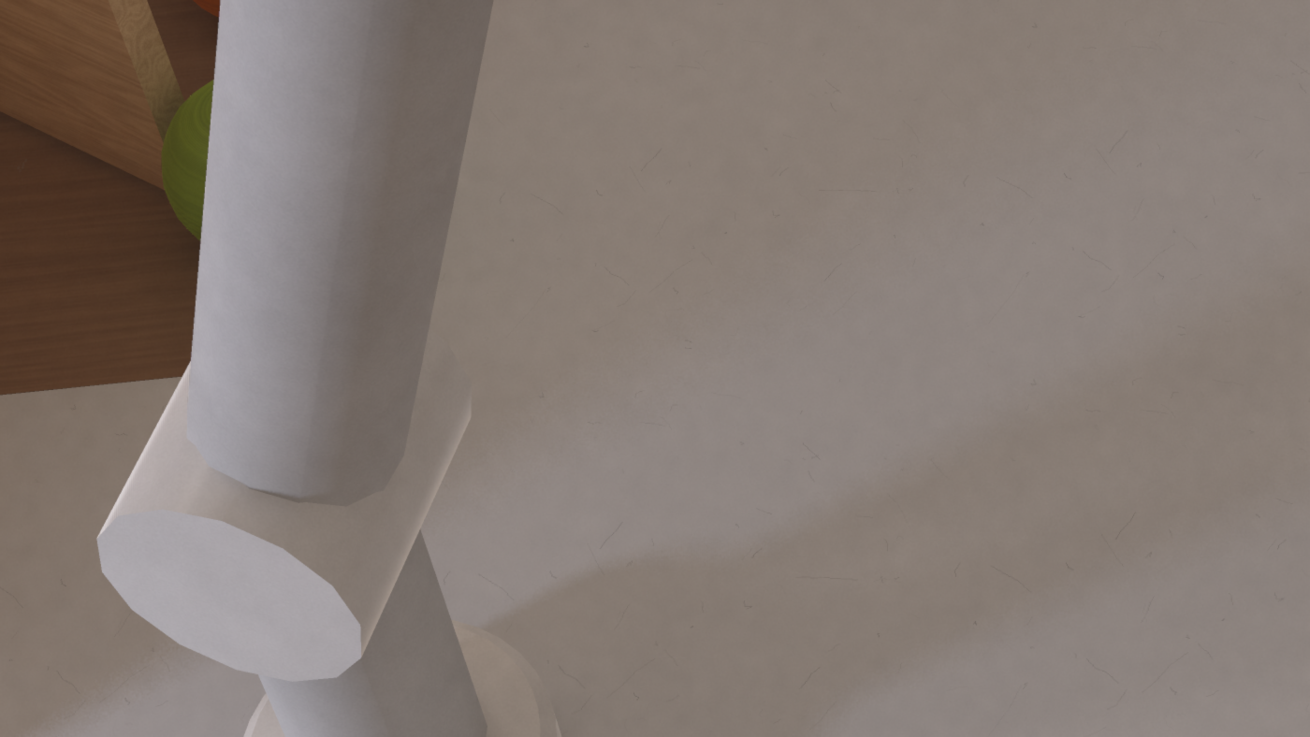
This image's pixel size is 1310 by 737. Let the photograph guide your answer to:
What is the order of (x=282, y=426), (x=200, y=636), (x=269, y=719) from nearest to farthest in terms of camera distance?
(x=282, y=426)
(x=200, y=636)
(x=269, y=719)

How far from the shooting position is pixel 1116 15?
1.058 meters

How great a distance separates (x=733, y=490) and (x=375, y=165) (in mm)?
349

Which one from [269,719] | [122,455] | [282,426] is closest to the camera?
[282,426]

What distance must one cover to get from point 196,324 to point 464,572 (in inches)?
10.26

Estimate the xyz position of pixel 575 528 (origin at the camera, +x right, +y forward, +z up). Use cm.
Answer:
(-2.4, 95.3, -4.9)

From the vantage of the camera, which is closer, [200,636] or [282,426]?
[282,426]

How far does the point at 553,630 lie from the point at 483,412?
3.52 inches

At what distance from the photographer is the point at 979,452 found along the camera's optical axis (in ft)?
3.116

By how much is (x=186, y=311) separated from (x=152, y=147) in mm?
59

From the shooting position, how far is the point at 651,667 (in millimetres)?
917

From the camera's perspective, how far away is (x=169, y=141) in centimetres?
101.5

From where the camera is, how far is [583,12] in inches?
43.14

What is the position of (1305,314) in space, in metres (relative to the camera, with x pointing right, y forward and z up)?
(0.203, 0.965, 0.017)

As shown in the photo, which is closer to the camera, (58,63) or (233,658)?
(233,658)

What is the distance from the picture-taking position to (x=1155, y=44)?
1.047 meters

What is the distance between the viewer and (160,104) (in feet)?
3.378

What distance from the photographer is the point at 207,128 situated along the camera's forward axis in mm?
1004

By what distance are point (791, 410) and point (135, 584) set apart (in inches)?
10.70

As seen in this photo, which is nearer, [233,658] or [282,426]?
[282,426]

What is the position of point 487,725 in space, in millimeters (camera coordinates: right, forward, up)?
(-47, 871, -100)

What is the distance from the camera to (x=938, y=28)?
3.498 feet

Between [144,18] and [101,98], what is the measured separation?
0.049 m
